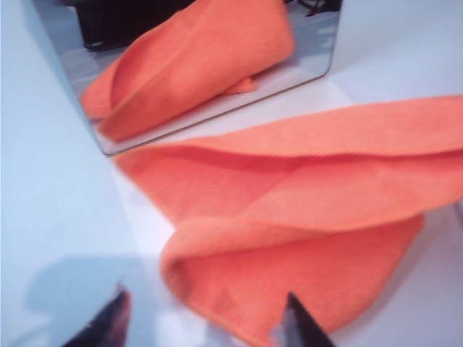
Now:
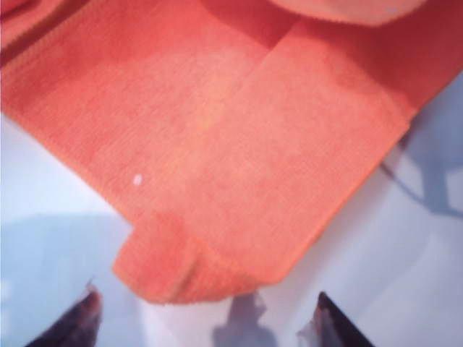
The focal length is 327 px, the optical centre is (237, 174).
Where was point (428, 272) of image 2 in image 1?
out of view
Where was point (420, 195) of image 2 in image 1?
out of view
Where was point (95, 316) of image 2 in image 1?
on the gripper
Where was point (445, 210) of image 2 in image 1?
out of view
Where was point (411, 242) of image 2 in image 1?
out of view
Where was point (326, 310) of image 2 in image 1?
on the gripper
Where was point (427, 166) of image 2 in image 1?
out of view
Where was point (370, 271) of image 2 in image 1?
out of view
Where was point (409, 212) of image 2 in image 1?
out of view
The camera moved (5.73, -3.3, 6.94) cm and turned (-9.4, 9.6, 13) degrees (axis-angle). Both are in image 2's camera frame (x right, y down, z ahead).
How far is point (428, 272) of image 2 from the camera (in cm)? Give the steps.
Match in image 1: out of view, so can't triangulate
Estimated depth ≈ 18.9 cm
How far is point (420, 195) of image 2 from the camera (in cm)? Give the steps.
Match in image 1: out of view, so can't triangulate
Estimated depth ≈ 20.4 cm
